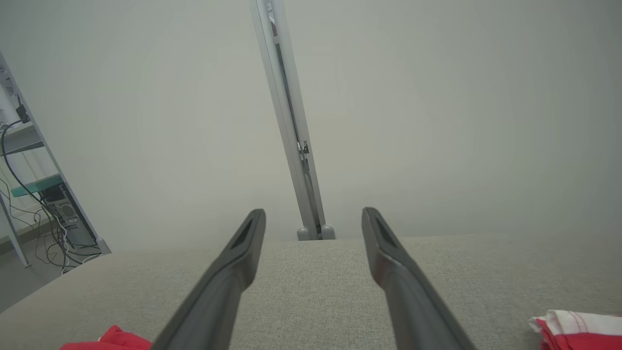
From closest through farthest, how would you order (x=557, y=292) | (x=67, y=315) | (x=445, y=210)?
(x=557, y=292)
(x=67, y=315)
(x=445, y=210)

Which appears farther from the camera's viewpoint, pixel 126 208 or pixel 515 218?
pixel 126 208

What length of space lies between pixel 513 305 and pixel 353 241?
0.759 feet

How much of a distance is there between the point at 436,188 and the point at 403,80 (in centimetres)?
27.6

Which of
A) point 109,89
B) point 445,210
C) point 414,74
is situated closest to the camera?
point 414,74

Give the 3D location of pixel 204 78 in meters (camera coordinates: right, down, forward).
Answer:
(-0.286, -0.311, 0.647)

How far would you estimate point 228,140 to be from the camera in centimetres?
70.6

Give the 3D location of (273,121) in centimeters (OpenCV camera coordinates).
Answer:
(-10.0, -19.4, 64.8)

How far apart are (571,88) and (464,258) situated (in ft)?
1.482

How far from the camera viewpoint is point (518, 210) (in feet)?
1.885

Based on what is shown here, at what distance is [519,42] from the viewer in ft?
1.473

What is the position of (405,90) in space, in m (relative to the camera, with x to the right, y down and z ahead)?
(0.216, -0.234, 0.542)

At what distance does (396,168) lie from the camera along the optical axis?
619 millimetres

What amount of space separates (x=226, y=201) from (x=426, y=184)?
612 mm

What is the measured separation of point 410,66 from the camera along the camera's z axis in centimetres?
52.1

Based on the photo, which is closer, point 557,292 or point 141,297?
point 557,292

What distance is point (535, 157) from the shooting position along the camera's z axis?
1.703 ft

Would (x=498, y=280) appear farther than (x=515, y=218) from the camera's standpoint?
No

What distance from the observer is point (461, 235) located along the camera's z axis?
0.382 metres

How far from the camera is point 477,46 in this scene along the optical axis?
0.472 meters

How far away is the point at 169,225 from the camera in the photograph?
925mm

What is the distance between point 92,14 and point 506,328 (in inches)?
44.38

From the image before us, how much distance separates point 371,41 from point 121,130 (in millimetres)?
828
